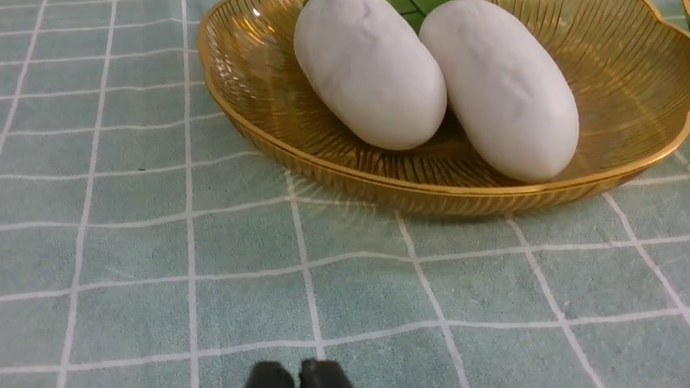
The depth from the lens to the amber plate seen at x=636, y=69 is 16in.
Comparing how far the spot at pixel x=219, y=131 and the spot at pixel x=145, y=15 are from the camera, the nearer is the spot at pixel x=219, y=131.
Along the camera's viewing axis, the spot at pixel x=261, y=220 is 13in out.
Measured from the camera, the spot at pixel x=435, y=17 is 15in away.
